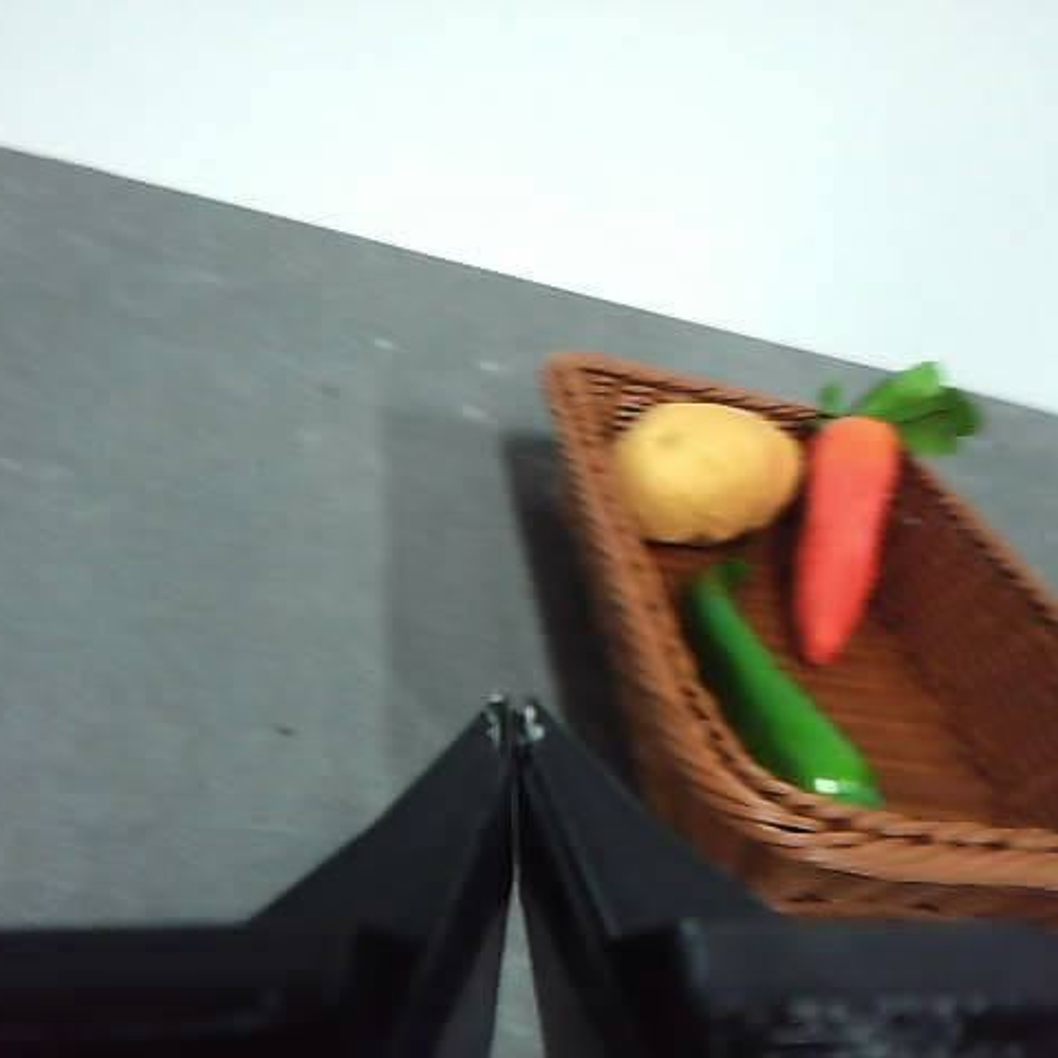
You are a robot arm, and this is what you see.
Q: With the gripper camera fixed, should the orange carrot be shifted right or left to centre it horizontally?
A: Left.
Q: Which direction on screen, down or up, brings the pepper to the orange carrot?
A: Up.
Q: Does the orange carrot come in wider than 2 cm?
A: Yes.
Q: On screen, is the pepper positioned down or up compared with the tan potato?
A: Down.
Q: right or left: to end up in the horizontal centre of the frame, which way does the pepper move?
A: Left.
